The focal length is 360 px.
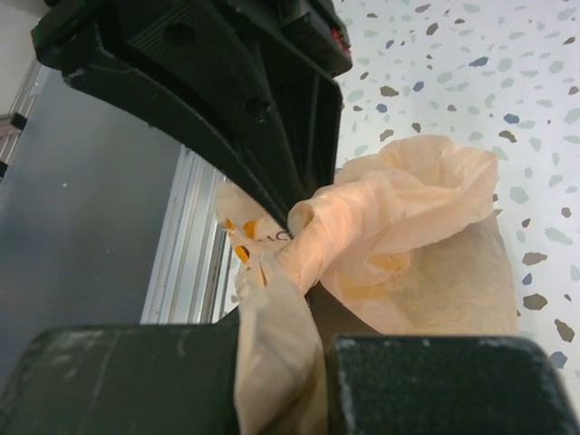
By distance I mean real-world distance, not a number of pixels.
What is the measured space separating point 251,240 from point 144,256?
37.3cm

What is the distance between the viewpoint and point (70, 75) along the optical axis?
100 millimetres

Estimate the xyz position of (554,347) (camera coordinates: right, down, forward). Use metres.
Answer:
(0.221, 0.107, 0.302)

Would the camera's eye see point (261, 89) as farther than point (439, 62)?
No

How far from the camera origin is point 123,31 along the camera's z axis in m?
0.09

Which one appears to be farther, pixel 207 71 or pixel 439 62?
pixel 439 62

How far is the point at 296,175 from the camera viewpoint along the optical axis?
136mm

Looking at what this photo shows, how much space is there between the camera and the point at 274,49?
4.74 inches

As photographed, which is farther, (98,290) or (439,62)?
(98,290)

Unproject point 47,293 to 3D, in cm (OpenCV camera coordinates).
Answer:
(-37.9, 10.7, 53.5)

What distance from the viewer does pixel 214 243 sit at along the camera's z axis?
0.46 metres

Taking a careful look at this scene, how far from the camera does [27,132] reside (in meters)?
0.72

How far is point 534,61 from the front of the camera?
0.40 meters

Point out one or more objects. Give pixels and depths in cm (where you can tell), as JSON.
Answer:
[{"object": "knot", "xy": [317, 227], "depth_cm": 12.4}, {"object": "strand", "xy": [276, 362]}]

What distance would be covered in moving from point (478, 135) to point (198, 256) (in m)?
0.36

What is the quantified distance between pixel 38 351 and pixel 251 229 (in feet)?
0.47

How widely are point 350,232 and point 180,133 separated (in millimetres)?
70

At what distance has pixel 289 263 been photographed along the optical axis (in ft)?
0.37
